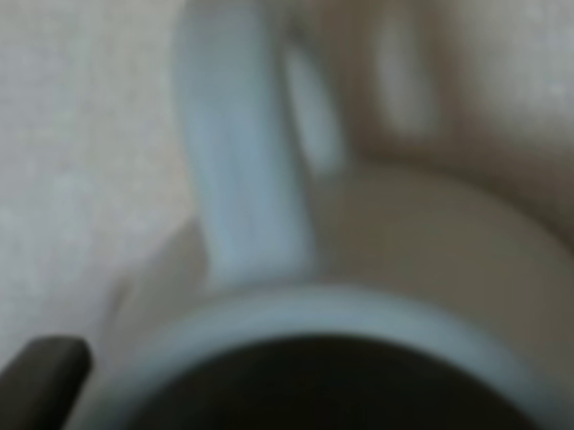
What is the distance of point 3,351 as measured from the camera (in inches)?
5.32

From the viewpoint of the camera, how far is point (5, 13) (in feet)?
0.395

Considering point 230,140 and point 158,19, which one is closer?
point 230,140

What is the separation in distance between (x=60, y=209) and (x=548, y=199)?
0.049m

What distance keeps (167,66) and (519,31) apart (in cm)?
3.4

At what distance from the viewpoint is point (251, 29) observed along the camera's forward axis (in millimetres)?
92

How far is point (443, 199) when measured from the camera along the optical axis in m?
0.113

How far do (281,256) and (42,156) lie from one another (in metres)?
0.042

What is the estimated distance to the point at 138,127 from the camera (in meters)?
0.123

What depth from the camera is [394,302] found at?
0.092 meters

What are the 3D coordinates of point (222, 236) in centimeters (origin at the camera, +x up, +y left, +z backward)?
(-0.2, 0.5, -9.3)

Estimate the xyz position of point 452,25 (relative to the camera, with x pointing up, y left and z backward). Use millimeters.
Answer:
(18, -15, -114)

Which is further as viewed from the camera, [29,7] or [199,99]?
[29,7]

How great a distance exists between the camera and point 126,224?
12.7cm

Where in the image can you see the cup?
(357, 279)

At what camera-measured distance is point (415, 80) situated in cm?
11.7

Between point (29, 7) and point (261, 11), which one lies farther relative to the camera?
point (29, 7)
